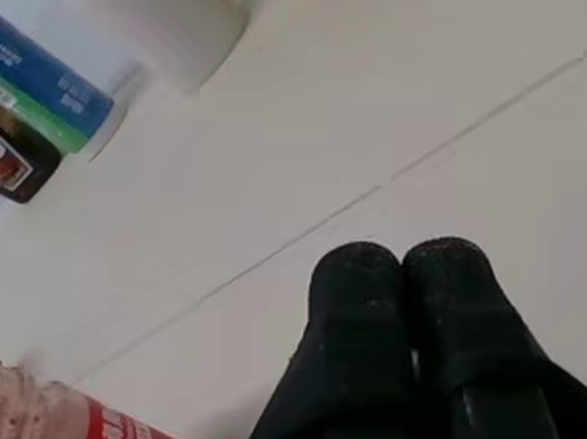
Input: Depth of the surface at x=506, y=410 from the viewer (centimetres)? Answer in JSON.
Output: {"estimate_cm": 6.6}
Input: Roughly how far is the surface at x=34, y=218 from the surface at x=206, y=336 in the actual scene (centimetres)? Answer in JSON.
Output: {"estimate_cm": 43.8}
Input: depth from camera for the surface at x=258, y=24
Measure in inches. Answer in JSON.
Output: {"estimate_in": 21.0}
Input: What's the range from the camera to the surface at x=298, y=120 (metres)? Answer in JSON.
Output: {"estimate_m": 0.389}
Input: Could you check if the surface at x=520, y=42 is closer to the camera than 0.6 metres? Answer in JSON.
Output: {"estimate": true}
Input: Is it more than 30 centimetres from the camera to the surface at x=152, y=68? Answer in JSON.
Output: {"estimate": true}
